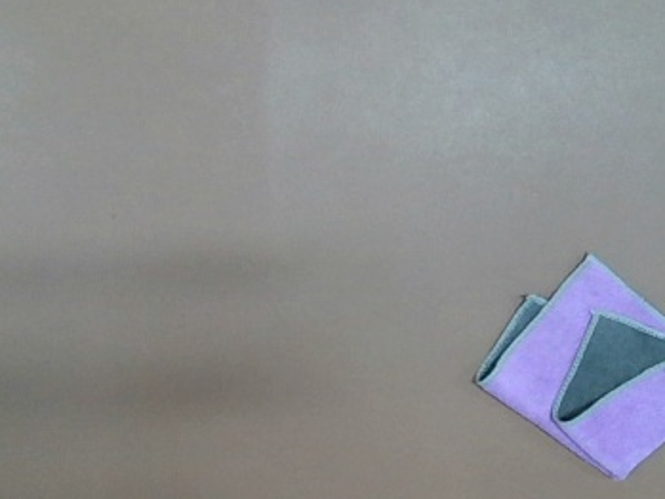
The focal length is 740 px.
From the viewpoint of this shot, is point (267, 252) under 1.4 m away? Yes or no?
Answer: Yes
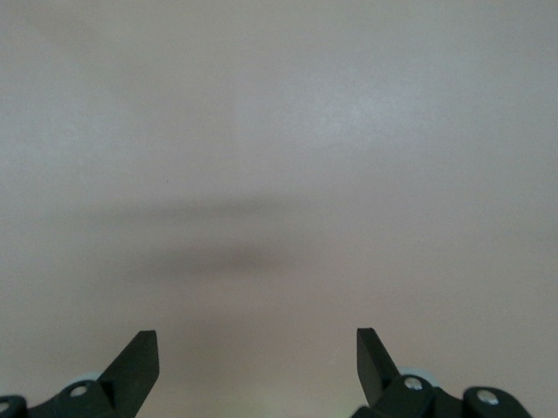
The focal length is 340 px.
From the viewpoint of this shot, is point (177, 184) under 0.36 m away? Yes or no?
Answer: No
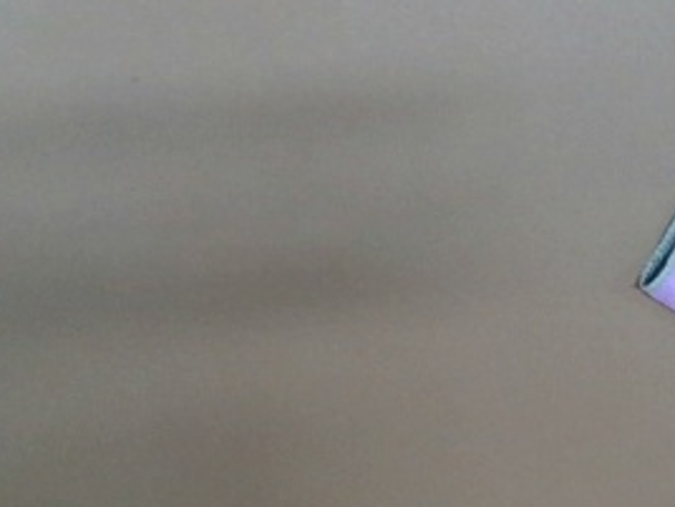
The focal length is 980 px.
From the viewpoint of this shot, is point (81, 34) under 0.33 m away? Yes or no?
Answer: No
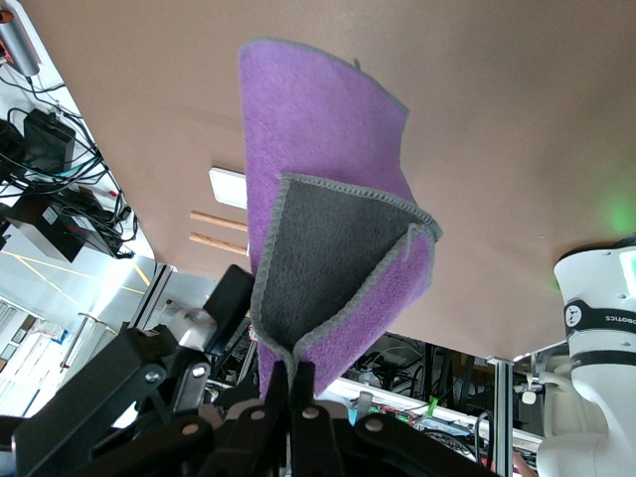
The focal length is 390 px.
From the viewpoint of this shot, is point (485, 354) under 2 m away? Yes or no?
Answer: Yes
